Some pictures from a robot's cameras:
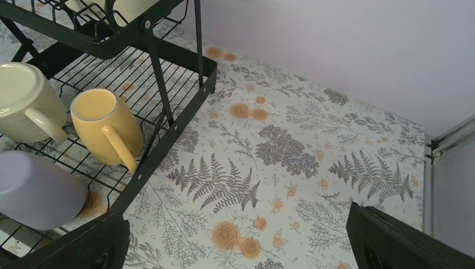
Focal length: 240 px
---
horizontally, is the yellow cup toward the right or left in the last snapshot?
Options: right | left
left
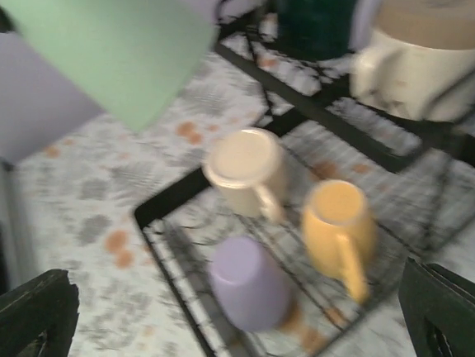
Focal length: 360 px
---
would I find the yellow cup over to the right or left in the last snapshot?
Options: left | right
right
